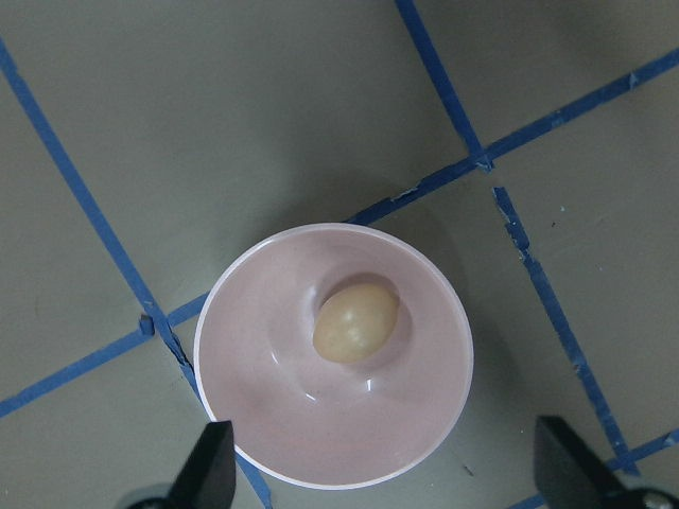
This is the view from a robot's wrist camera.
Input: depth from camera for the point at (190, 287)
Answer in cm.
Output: 31.9
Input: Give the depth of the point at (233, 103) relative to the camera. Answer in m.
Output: 0.300
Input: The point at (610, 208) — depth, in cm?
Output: 30.8
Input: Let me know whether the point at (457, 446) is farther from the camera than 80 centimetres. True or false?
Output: False.
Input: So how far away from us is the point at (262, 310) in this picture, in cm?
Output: 30.6
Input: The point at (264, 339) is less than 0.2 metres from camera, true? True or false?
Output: False.
